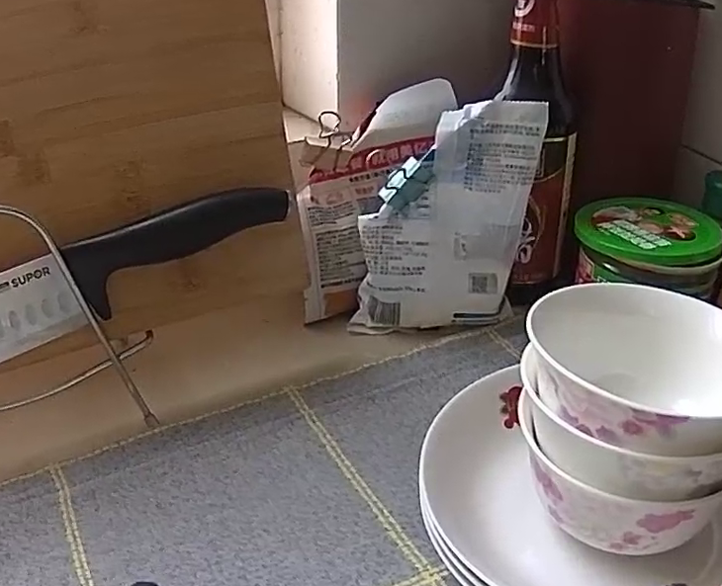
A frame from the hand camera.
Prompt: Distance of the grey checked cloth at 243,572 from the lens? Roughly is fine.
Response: 32 cm

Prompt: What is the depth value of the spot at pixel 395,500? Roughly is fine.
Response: 36 cm

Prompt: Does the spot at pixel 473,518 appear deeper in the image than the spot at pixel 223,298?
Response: no

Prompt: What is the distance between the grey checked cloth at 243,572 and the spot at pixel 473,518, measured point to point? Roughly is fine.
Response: 11 cm

